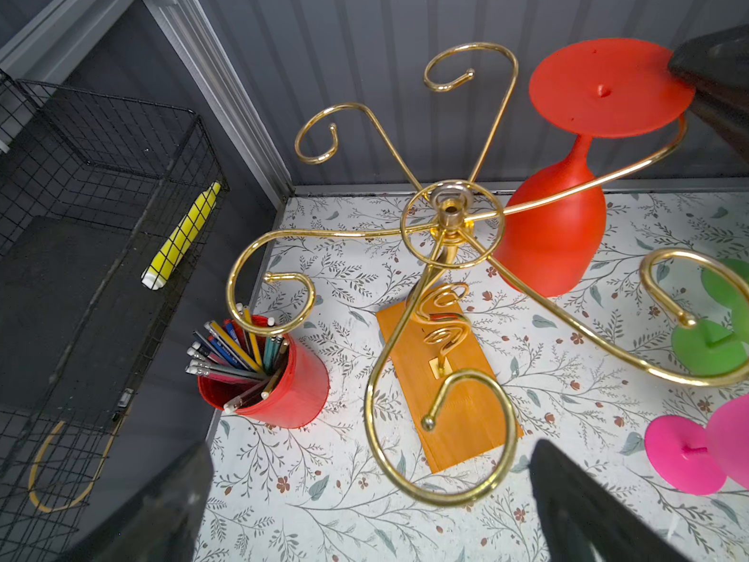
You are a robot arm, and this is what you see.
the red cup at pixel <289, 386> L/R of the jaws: left
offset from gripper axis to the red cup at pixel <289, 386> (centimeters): 8.5 left, then 17.0 down
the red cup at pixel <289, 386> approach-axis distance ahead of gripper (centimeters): 20.3
